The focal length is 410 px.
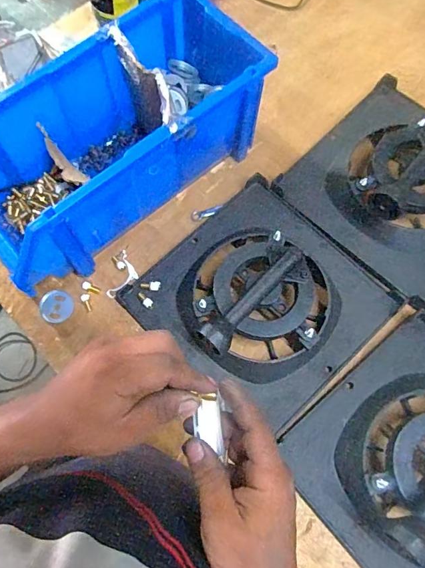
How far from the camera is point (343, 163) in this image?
691mm

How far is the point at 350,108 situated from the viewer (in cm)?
74.8

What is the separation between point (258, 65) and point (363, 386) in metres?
0.451

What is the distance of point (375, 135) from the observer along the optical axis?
667 mm

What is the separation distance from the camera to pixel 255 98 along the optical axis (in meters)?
0.587

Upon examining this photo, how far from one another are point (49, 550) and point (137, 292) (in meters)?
0.403

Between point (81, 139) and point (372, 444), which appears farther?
point (81, 139)

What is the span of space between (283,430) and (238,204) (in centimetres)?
34.5

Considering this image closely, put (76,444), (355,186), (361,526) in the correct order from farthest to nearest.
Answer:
1. (355,186)
2. (361,526)
3. (76,444)

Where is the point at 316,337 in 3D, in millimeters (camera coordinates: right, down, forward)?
(137, 73, 550)

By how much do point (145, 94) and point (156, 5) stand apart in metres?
0.119

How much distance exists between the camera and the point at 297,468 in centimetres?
53.1

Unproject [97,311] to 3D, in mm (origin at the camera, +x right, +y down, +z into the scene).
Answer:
(-177, 43, 612)

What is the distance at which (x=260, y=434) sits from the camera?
27.5cm

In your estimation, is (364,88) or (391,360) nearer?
(391,360)

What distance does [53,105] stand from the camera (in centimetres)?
58.8

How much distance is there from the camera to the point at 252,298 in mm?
520

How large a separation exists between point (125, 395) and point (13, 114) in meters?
0.474

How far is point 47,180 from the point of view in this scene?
649 millimetres

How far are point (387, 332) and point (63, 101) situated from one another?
575mm

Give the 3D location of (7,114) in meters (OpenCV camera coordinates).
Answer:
(-0.279, -0.227, 0.547)

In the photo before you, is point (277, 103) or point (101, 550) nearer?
point (101, 550)

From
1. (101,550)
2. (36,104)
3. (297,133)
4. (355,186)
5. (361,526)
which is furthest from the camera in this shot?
(297,133)
